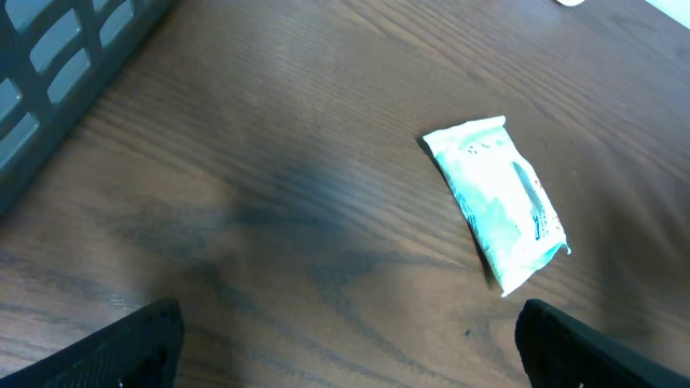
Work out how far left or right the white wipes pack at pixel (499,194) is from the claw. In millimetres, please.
right by 107 millimetres

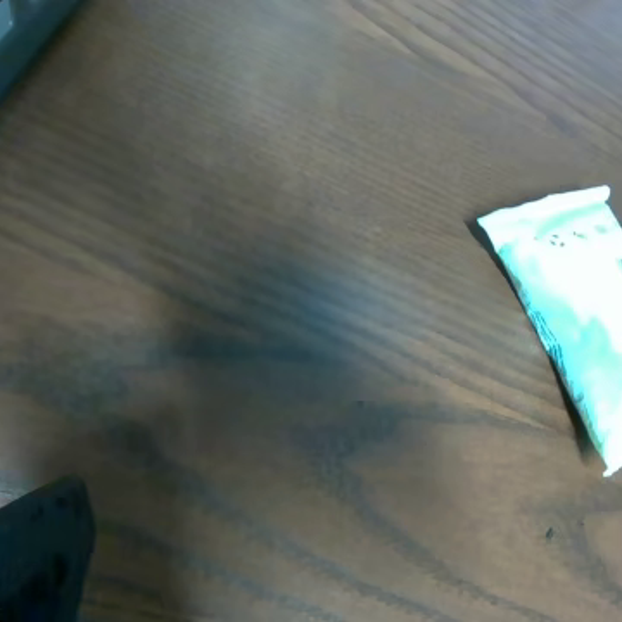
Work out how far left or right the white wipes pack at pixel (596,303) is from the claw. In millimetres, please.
right by 106 millimetres

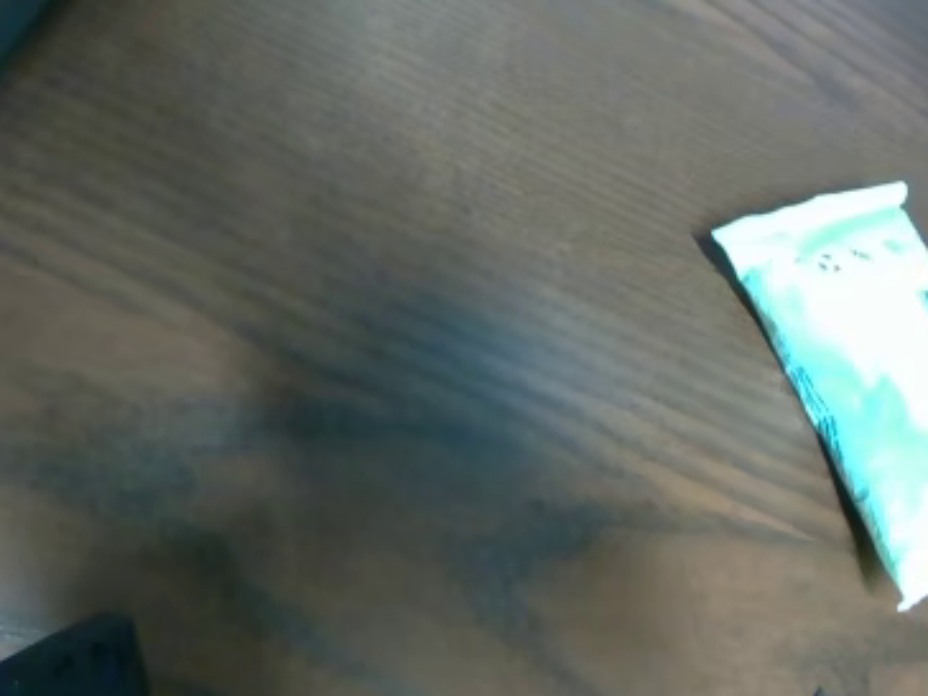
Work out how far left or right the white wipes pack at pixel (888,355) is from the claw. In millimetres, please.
right by 106 millimetres

